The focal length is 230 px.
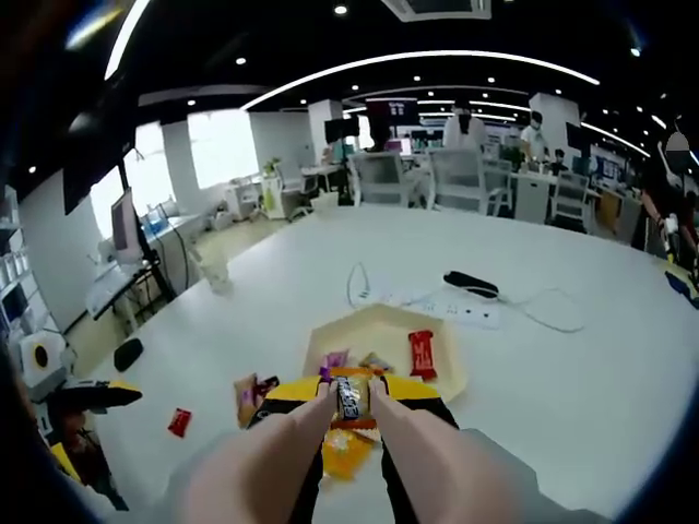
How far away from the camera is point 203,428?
20.8cm

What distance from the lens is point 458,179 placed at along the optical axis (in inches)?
59.38

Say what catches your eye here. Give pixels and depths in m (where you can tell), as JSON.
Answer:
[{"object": "red packet", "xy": [422, 353], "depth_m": 0.285}, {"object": "small red wrapper", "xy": [179, 421]}, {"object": "tray", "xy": [448, 382], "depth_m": 0.242}, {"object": "small wrapped candy", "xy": [350, 400], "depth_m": 0.106}]

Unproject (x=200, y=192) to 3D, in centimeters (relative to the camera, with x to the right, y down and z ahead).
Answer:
(-316.2, -159.6, 381.8)

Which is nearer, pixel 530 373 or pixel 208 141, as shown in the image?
pixel 530 373

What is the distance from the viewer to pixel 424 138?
18.407 feet

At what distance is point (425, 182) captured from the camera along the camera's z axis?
1996 millimetres

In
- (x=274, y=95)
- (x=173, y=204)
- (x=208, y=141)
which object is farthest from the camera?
(x=274, y=95)

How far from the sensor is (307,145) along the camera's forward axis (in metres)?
5.943

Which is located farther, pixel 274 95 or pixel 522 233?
pixel 274 95

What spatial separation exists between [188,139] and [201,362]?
16.769 feet

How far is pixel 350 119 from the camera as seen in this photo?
315.2cm

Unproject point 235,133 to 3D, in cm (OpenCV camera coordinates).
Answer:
(-271.6, -313.3, 412.7)

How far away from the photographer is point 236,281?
555 millimetres

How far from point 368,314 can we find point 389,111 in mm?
2603

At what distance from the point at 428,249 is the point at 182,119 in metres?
5.308

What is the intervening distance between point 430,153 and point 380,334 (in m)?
1.587

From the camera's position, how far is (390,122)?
7.245ft
